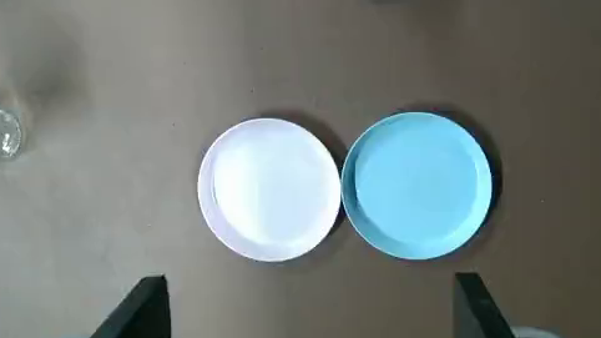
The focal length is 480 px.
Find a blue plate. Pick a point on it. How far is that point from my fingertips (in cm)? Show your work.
Where the fingertips would meet: at (315, 278), depth ≈ 15.6 cm
Blue plate: at (418, 185), depth ≈ 60.3 cm
Forward = object depth - fingertip depth = 60.3 - 15.6 = 44.7 cm
Right of the fingertips ≈ 10.4 cm
Down from the fingertips ≈ 4.0 cm
Straight-line distance = √(forward² + right² + down²) = √(44.7² + 10.4² + 4.0²) = 46.1 cm
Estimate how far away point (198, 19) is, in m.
0.62
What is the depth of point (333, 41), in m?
0.60
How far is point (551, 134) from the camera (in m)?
0.59
